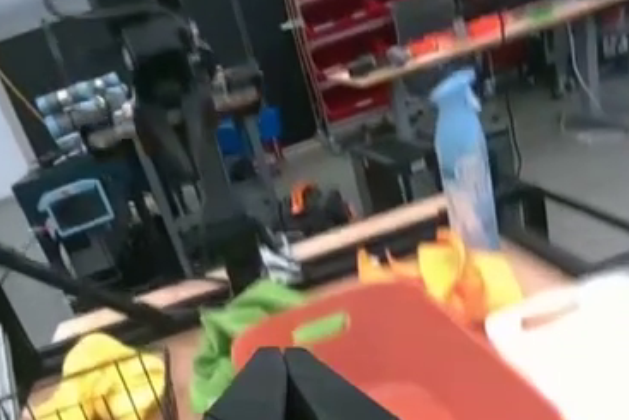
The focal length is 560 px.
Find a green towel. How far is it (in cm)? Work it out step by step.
Location: (268, 297)
Edge pixels: (192, 375), (275, 281)
Span in pixels = √((275 − 192)² + (375 − 281)²) = 125 px
True span ≈ 17.1 cm
Distance from the camera = focal length × true span ÷ span in pixels = 560 × 17.1 ÷ 125 = 76.6 cm
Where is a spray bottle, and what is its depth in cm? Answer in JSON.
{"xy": [458, 138], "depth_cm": 68.3}
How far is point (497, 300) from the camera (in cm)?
59.1
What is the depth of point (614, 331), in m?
0.455
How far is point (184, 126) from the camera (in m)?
0.514
